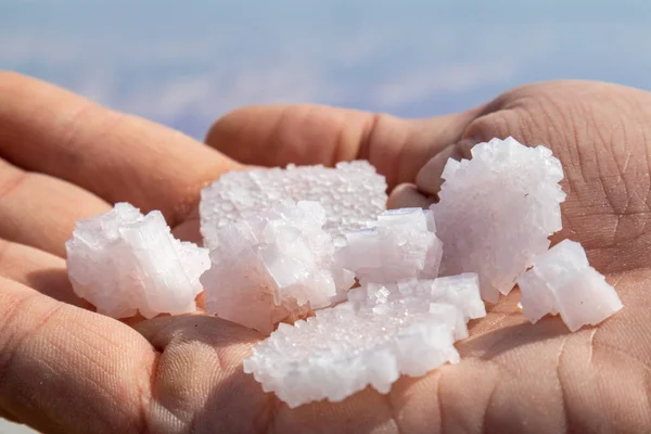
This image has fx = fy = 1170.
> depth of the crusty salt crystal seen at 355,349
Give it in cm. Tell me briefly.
The crusty salt crystal seen at 355,349 has a depth from the camera of 23.1 cm.
